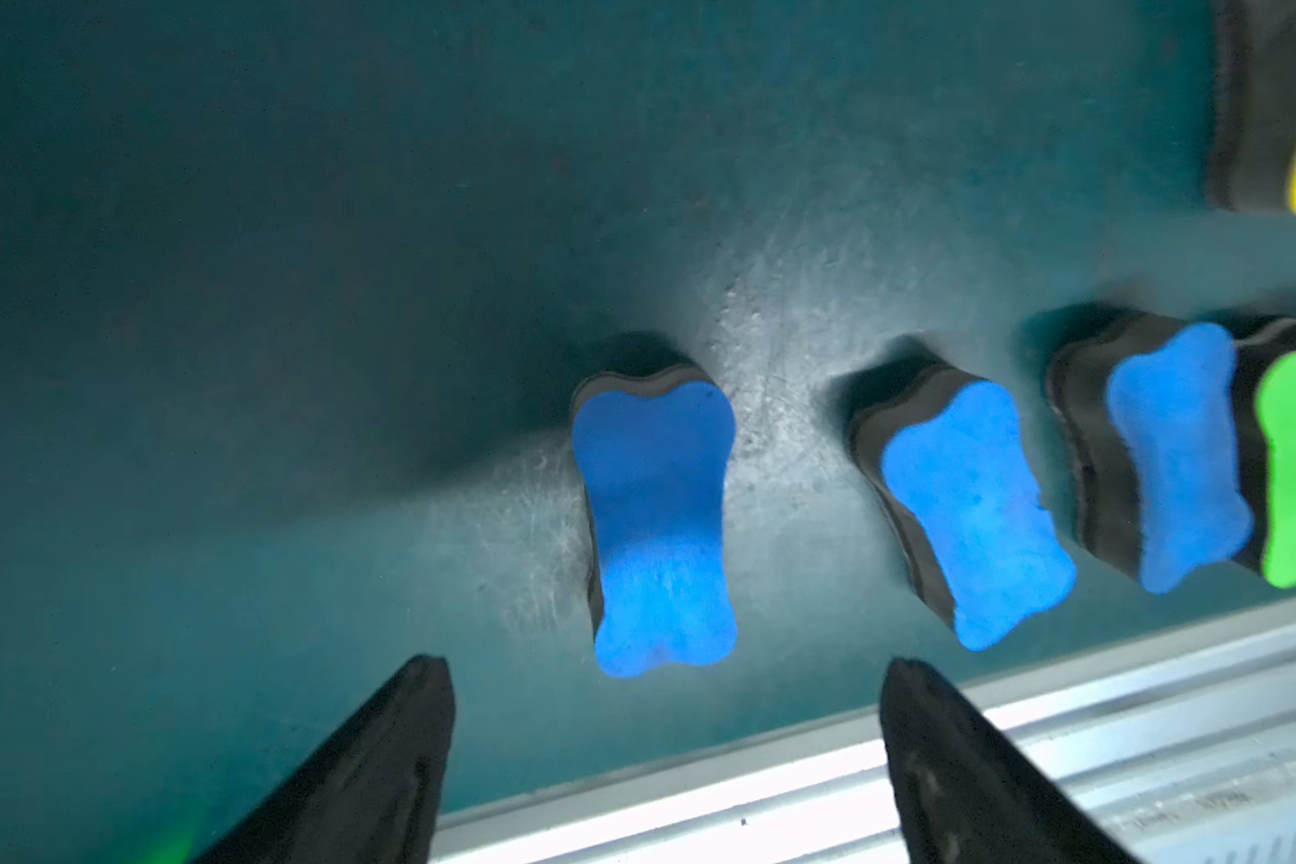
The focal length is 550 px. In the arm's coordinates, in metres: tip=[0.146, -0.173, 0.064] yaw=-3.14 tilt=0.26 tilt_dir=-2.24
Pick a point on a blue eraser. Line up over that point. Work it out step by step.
Blue eraser: at (658, 519)
Going straight down, the gripper lands at: (642, 564)
Gap right in the picture: about 0.004 m
Gap up in the picture: about 0.010 m
Picture right, in the arm's axes = (cos(yaw), sin(yaw)) = (cos(-3.14), sin(-3.14)) = (-1.000, -0.002)
Picture up, in the arm's axes = (-sin(yaw), cos(yaw)) = (0.002, -1.000)
Move = gap right * picture right + gap up * picture up = 0.004 * (-1.000, -0.002) + 0.010 * (0.002, -1.000) = (-0.004, -0.010) m
Target = tip + move = (0.146, -0.173) + (-0.004, -0.010) = (0.142, -0.183) m
Length of the move = sqrt((-0.004)^2 + (-0.010)^2) = 0.011 m
Lined up already (within 0.02 m)? 0.011 < 0.02, so yes
